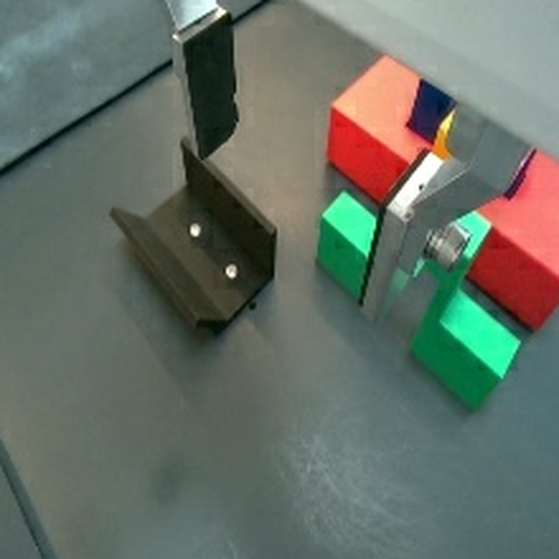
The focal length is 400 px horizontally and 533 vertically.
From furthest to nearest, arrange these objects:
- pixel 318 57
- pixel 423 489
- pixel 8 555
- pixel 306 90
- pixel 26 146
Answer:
pixel 318 57 > pixel 306 90 > pixel 26 146 > pixel 423 489 > pixel 8 555

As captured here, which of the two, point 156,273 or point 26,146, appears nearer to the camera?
point 156,273

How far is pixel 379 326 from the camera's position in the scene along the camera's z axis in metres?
0.338

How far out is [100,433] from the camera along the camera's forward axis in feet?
0.951

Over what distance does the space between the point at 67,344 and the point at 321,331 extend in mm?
212

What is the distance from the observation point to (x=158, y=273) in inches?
12.25

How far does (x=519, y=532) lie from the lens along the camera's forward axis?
0.270 meters

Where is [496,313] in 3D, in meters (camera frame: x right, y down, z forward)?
(0.188, 0.022, 0.346)

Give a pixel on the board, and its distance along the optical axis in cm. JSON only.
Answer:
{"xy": [379, 123], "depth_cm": 37.2}

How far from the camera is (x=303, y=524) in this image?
26.7 cm

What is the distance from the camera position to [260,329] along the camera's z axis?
33.4 centimetres

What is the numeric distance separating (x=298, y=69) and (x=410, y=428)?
0.351 m

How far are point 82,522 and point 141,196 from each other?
23.0cm

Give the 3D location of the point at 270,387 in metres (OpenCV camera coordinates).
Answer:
(-0.007, 0.064, 0.311)

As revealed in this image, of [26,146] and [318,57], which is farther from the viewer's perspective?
[318,57]

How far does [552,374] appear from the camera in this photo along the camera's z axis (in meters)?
0.323

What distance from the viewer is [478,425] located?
30.2 cm

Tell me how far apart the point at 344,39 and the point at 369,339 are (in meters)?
0.340
